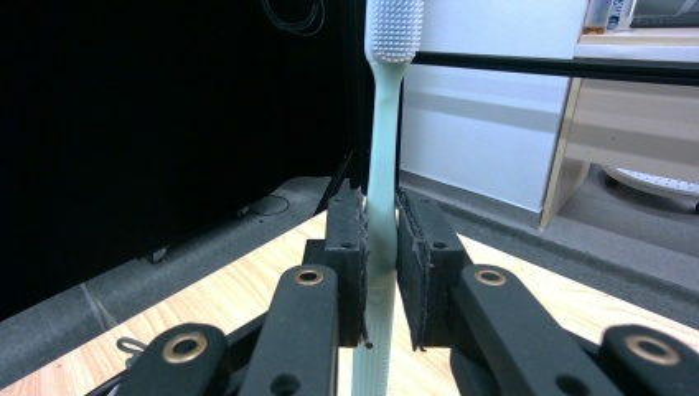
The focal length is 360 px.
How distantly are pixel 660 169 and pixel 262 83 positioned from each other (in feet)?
4.643

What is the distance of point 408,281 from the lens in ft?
0.288

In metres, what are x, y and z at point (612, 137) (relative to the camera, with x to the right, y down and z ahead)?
(0.910, -0.207, 1.227)

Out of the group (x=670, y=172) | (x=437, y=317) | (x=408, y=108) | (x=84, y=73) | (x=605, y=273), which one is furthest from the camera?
(x=408, y=108)

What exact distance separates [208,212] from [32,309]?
2.163ft

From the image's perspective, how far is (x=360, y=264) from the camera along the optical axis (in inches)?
3.07

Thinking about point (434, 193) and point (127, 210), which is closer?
point (127, 210)

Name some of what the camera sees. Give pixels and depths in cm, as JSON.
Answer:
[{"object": "toothbrush", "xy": [383, 165], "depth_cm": 10.2}]

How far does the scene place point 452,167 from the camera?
1.669 meters

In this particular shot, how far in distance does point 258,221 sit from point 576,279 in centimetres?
130.3

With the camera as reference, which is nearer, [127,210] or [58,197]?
[58,197]

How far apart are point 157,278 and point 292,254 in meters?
1.125

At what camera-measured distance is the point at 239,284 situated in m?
0.435

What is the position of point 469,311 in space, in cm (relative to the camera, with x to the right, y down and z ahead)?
(2.2, 2.1, 6.6)

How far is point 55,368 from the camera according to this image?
1.125ft

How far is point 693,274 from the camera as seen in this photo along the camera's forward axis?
3.996 feet

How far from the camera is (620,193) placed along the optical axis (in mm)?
1708

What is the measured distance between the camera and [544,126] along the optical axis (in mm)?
1334
